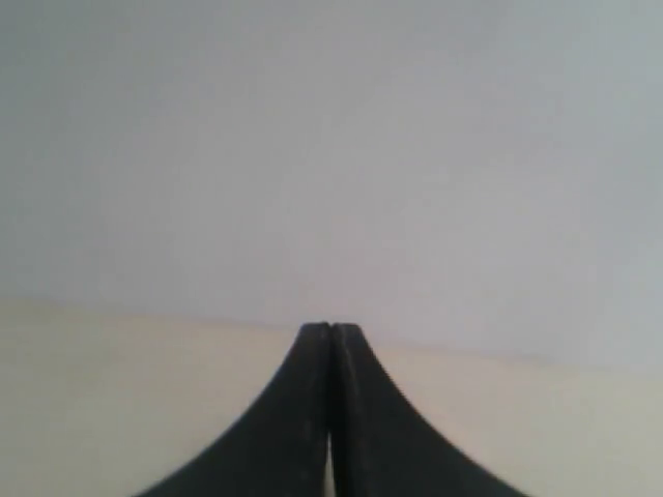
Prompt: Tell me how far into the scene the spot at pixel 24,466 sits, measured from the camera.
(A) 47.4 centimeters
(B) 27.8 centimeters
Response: A

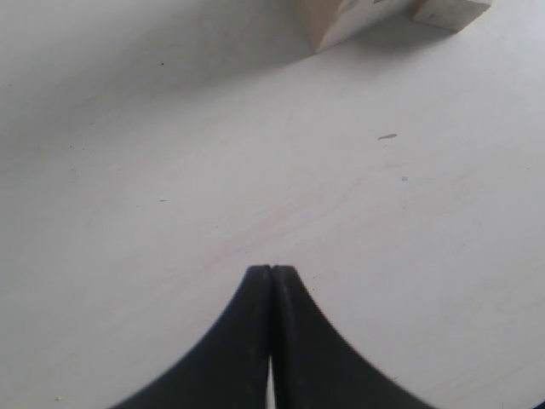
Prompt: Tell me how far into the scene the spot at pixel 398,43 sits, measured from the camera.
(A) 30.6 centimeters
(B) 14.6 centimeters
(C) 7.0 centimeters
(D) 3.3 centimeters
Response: A

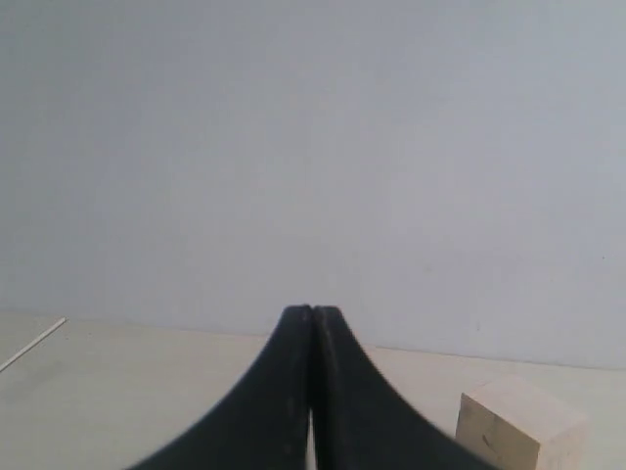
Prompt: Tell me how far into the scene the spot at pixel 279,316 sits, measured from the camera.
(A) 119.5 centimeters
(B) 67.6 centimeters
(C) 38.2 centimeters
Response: B

